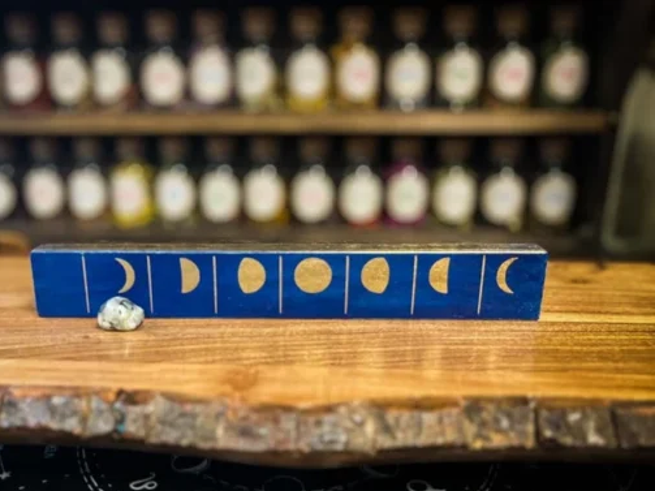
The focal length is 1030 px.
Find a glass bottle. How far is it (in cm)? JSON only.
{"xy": [307, 64], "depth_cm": 95.2}
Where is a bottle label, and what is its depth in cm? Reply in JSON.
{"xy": [211, 76], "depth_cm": 97.0}
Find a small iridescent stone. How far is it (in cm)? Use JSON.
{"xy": [120, 315], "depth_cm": 67.2}
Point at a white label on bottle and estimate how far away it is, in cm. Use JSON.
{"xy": [409, 76], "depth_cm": 95.4}
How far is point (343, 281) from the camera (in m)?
0.68
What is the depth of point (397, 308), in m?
0.68
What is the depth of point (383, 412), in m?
0.59
